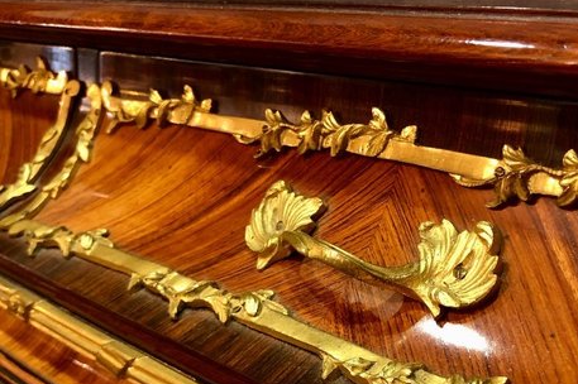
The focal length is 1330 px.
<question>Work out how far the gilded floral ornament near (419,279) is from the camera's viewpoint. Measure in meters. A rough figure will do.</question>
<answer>0.63m.</answer>
